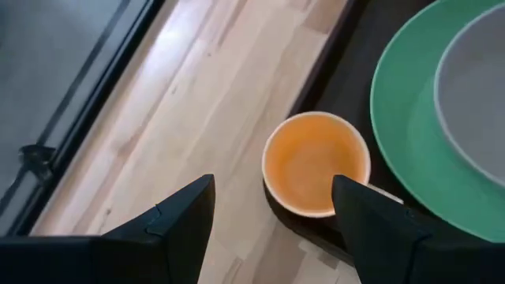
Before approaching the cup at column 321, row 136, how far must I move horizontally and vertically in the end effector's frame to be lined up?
Move 5.4 centimeters right and 2.3 centimeters down.

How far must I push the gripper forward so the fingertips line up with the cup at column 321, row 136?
13.9 centimeters more.

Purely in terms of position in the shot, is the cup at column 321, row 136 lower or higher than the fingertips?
In the shot, the cup at column 321, row 136 appears higher than the fingertips.

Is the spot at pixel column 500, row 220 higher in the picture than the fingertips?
No.

